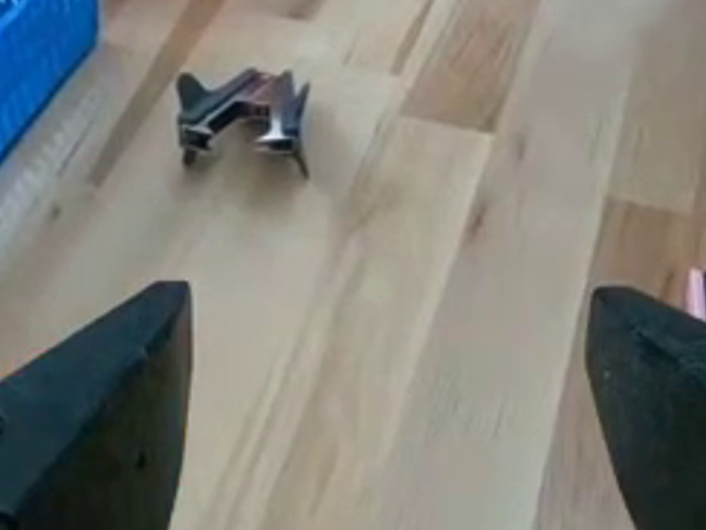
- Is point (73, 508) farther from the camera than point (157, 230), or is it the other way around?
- Point (157, 230)
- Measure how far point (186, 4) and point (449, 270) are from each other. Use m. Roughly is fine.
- About 0.19 meters
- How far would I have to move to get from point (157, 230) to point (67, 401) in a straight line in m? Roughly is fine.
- About 0.27 meters
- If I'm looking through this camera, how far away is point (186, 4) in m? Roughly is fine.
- About 0.41 meters
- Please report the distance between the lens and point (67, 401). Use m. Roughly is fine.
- About 0.08 meters
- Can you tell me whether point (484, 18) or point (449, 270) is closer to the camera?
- Point (449, 270)
